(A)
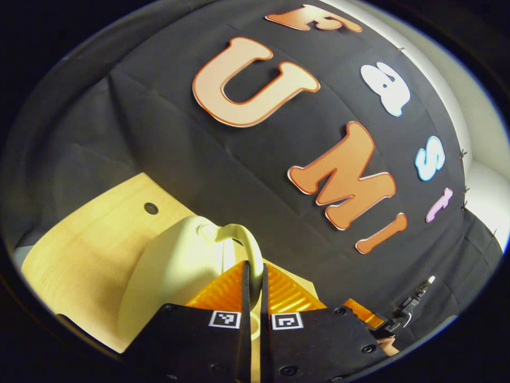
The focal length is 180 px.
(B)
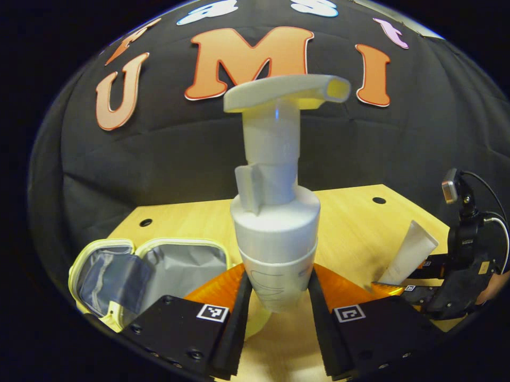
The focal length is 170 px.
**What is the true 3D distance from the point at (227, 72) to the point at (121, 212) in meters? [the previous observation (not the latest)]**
0.589

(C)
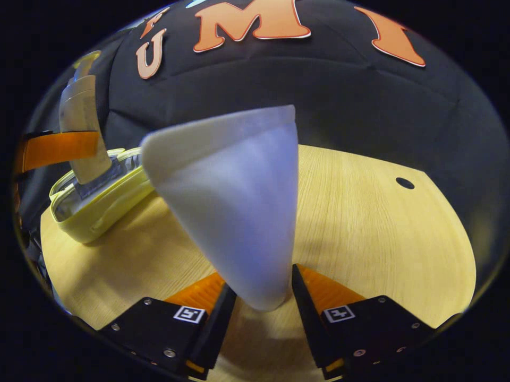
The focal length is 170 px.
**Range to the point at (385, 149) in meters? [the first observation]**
0.454

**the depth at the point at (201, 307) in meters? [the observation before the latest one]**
0.067

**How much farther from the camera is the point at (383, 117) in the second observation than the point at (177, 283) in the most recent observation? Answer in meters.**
0.336

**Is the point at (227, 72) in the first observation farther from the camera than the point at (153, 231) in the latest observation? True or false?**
True.

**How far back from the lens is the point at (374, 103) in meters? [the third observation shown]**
0.290

